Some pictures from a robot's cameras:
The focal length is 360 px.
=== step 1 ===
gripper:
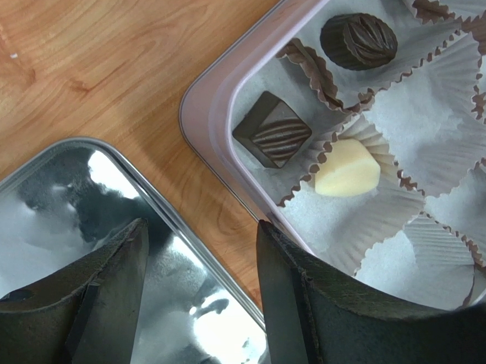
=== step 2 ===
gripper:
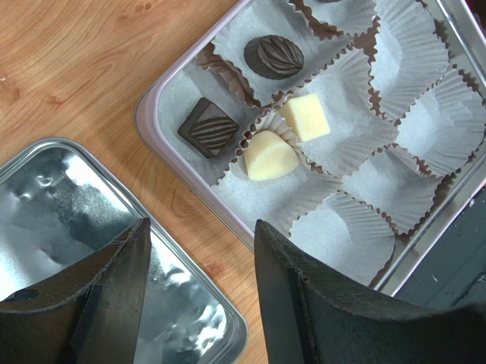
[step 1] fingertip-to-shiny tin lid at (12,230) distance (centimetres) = 8.2
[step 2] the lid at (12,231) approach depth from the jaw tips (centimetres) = 2.3
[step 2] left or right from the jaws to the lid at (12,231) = left
